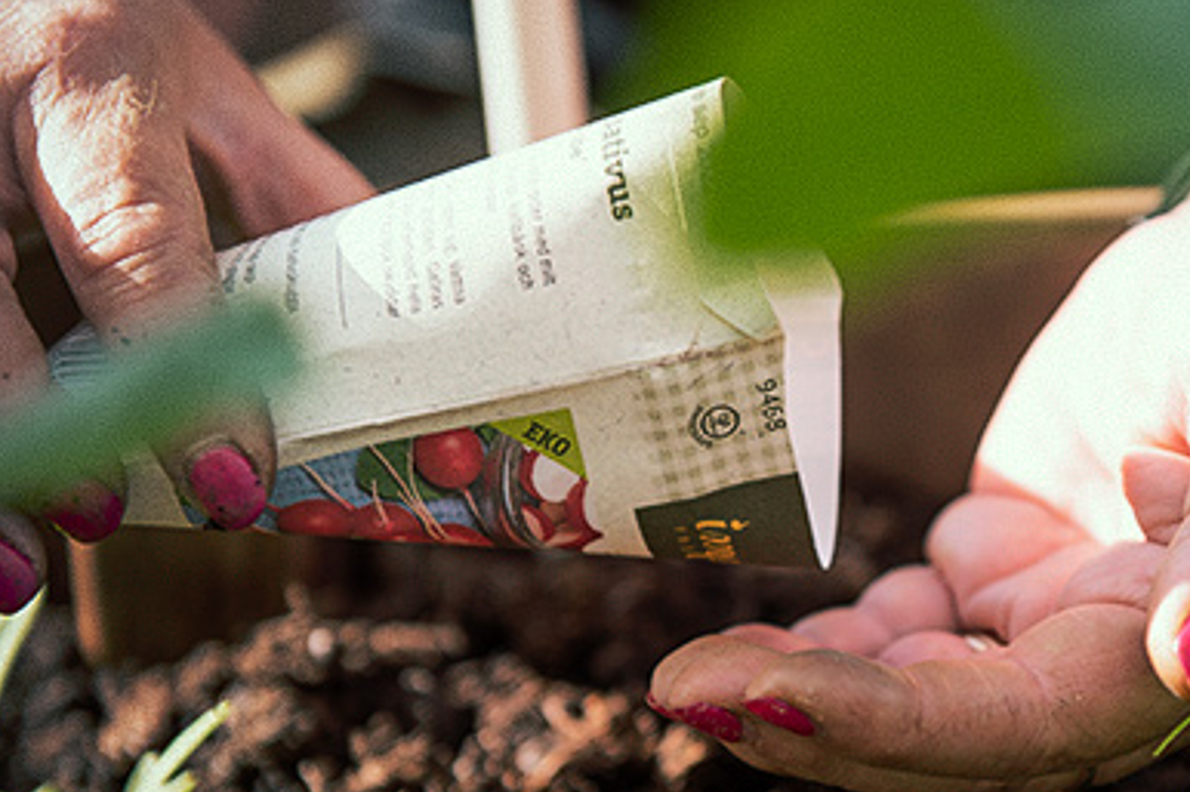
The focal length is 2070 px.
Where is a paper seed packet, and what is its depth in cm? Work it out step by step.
Pixel: (547, 359)
Opposite edges: (53, 359), (837, 365)
Apparent span = √((837 - 53)² + (365 - 359)²) = 784 px
True span ≈ 12.9 cm
Distance from the camera = focal length × true span / apparent span = 2070 × 12.9 / 784 = 34.1 cm
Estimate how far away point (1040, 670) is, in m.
0.36
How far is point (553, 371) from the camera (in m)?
0.33
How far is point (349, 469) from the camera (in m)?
0.35
